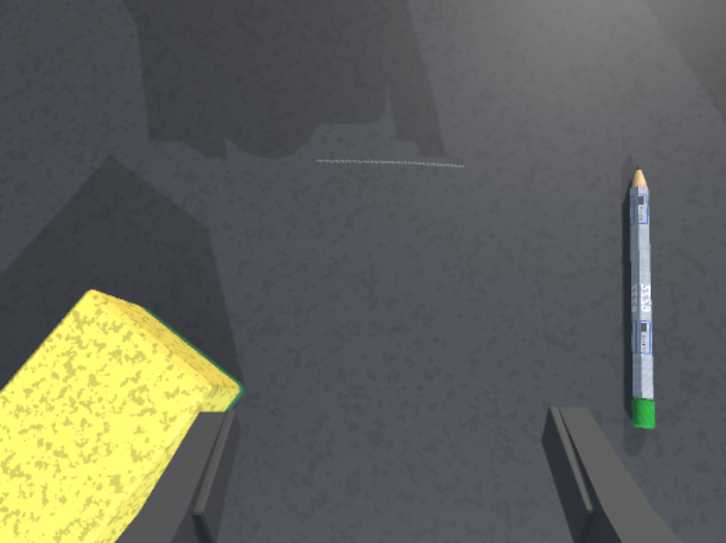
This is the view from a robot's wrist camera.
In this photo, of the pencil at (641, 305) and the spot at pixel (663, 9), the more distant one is the spot at pixel (663, 9).
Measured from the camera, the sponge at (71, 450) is 16 cm away.
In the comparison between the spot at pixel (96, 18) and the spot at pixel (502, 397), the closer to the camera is the spot at pixel (502, 397).
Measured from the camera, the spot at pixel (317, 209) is 22 cm away.
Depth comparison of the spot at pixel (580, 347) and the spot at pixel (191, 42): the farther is the spot at pixel (191, 42).
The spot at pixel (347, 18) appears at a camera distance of 24 cm.
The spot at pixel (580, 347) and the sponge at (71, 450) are 18 cm apart.
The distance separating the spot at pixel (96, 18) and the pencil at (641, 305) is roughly 28 cm.
